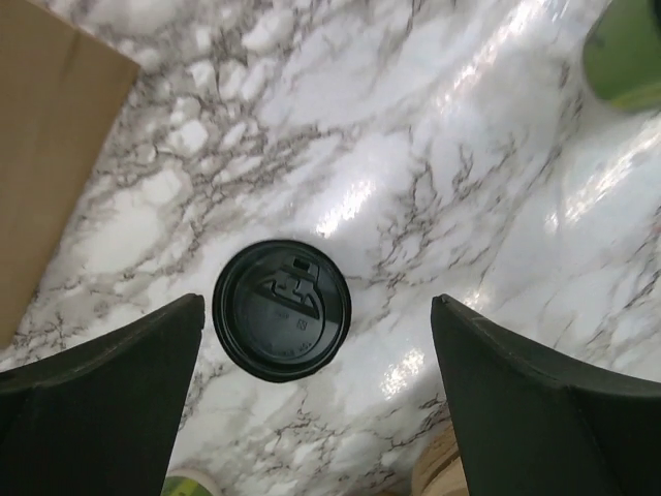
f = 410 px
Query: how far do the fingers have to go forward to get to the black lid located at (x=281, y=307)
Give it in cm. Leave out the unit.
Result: 6.5
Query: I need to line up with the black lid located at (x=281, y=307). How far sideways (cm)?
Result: left: 2.8
